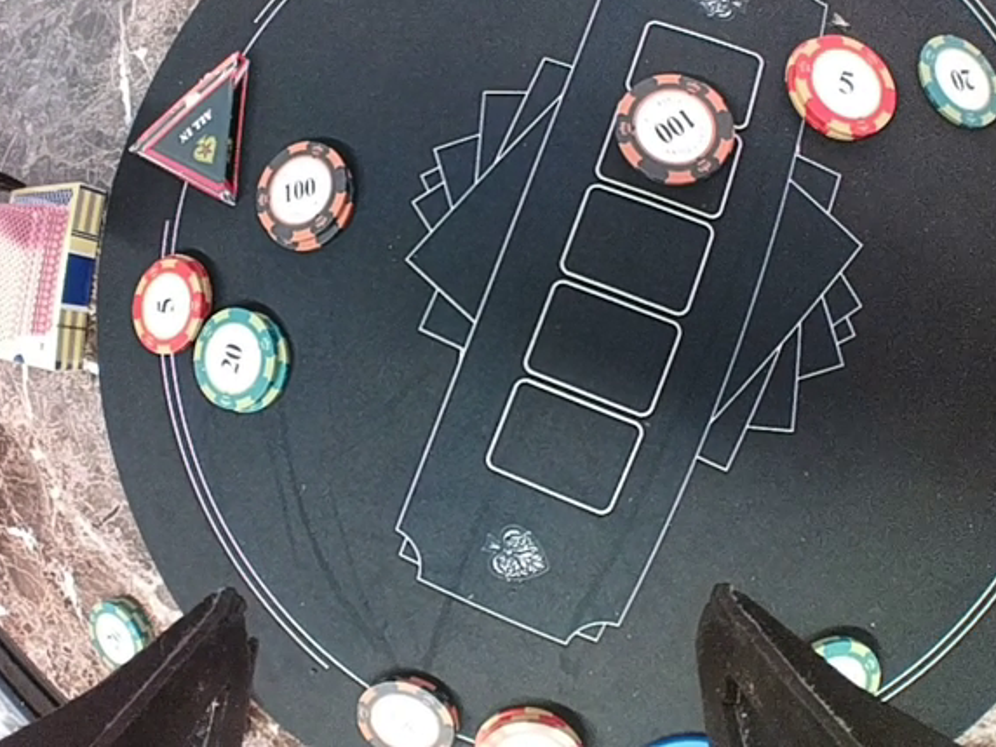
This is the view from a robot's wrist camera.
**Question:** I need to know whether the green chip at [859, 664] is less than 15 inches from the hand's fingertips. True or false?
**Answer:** True.

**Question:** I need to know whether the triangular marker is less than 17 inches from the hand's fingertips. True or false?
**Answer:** True.

